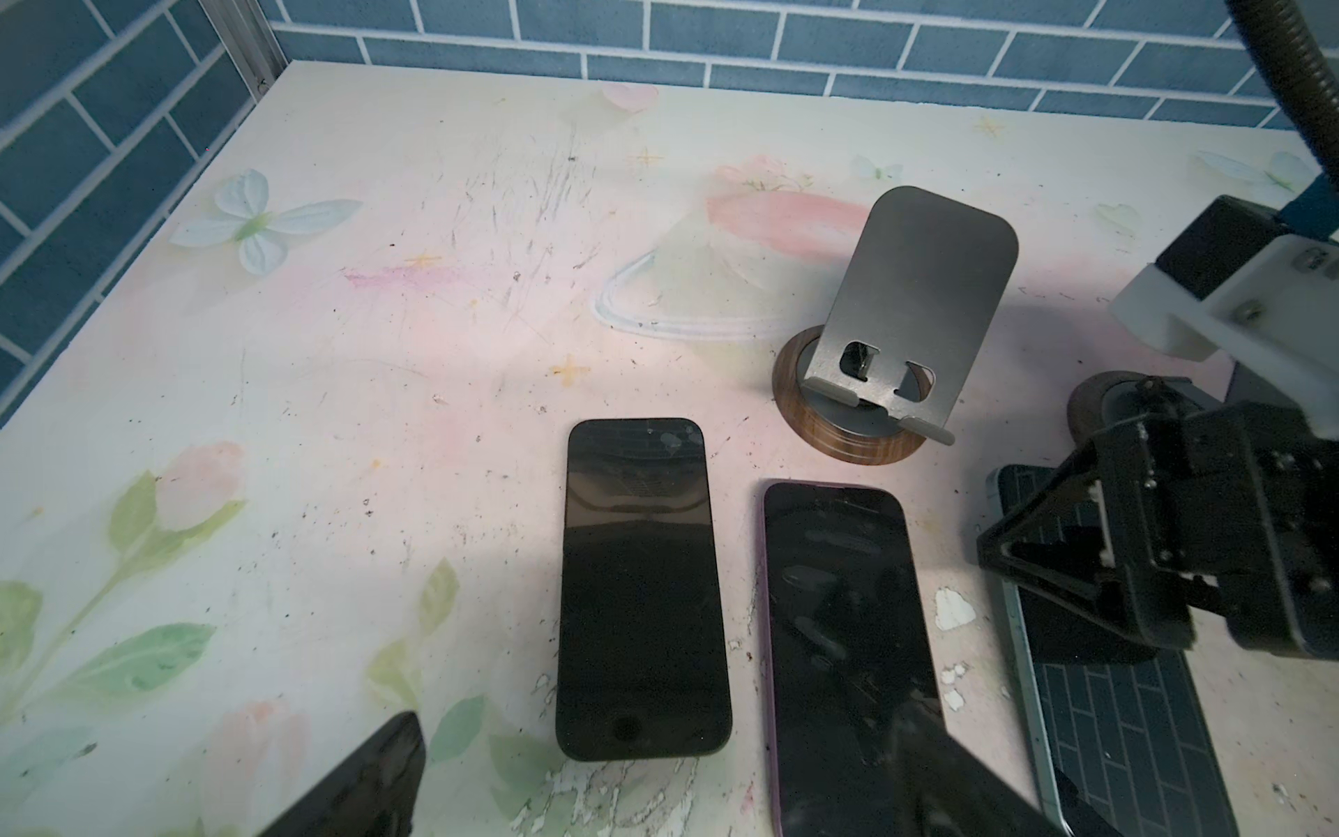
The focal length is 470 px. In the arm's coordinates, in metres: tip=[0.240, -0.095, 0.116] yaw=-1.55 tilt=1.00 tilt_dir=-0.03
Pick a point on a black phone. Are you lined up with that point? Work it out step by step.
Black phone: at (644, 681)
Going straight down, the gripper lands at: (626, 743)
Error right in the picture ≈ 0.006 m
Error up in the picture ≈ 0.022 m
Picture right, in the arm's axes = (cos(yaw), sin(yaw)) = (cos(-1.55), sin(-1.55)) = (0.021, -1.000)
Picture up, in the arm's axes = (-sin(yaw), cos(yaw)) = (1.000, 0.021)
Move = error right × picture right + error up × picture up = 0.006 × (0.021, -1.000) + 0.022 × (1.000, 0.021) = (0.022, -0.006) m
New position = tip + move = (0.240, -0.095) + (0.022, -0.006) = (0.262, -0.101) m
Length of the move = √(0.022² + (-0.006)²) = 0.023 m
Lined up (within 0.02 m)? 0.023 ≥ 0.02, so no
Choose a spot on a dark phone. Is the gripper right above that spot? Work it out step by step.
Dark phone: at (848, 643)
Going straight down, the gripper lands at: (626, 743)
Error right in the picture ≈ 0.098 m
Error up in the picture ≈ 0.035 m
Picture right, in the arm's axes = (cos(yaw), sin(yaw)) = (cos(-1.55), sin(-1.55)) = (0.021, -1.000)
Picture up, in the arm's axes = (-sin(yaw), cos(yaw)) = (1.000, 0.021)
Move = error right × picture right + error up × picture up = 0.098 × (0.021, -1.000) + 0.035 × (1.000, 0.021) = (0.037, -0.097) m
New position = tip + move = (0.240, -0.095) + (0.037, -0.097) = (0.277, -0.192) m
Length of the move = √(0.037² + (-0.097)²) = 0.104 m
Lined up (within 0.02 m)? 0.104 ≥ 0.02, so no
